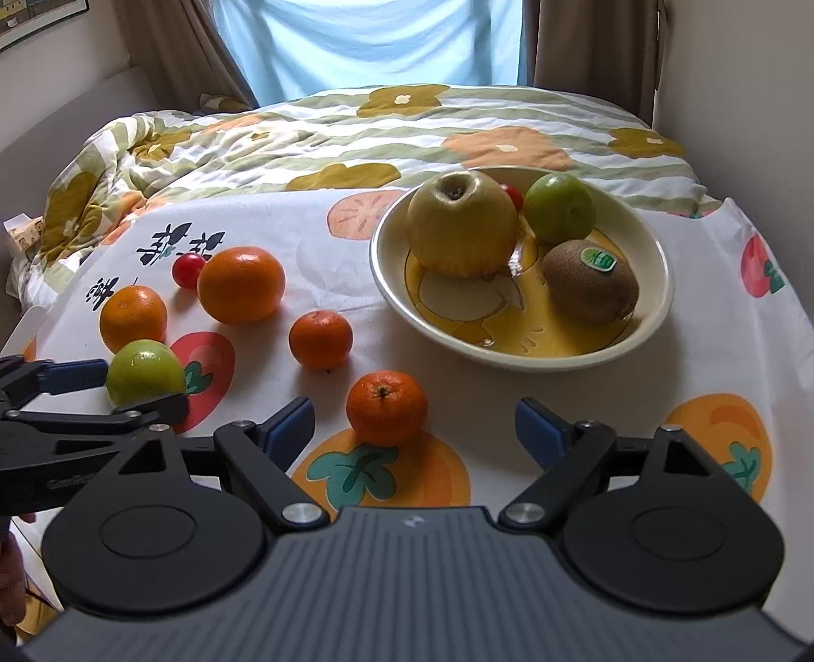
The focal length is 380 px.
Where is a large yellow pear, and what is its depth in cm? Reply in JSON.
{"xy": [461, 224], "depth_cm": 21.3}
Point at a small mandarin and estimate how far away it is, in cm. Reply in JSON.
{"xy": [386, 407], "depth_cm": 16.9}
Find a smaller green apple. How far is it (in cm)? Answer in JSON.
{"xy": [559, 209], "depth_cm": 23.7}
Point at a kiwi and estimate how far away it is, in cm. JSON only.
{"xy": [590, 290], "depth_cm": 19.1}
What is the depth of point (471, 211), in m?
0.211
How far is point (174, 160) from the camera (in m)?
0.948
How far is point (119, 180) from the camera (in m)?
0.817
